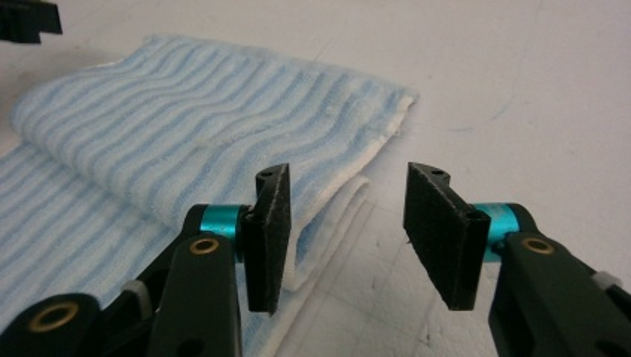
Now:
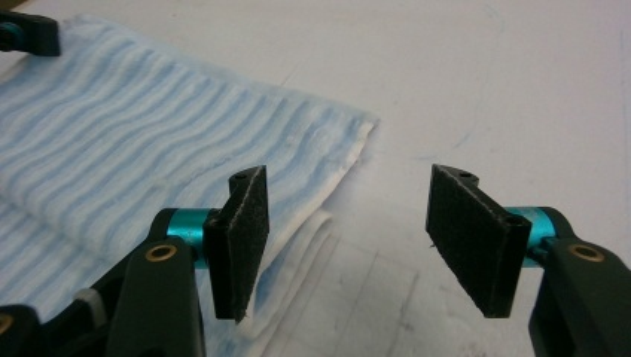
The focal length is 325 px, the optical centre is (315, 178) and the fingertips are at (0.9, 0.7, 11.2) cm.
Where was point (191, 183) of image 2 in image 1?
[233, 144]
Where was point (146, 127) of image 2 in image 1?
[190, 99]
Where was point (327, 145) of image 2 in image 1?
[367, 115]
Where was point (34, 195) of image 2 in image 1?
[85, 151]
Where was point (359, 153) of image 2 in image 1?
[399, 124]
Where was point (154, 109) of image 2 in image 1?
[198, 87]
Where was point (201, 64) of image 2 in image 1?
[241, 48]
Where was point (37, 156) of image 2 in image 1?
[88, 118]
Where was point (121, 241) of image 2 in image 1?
[166, 195]
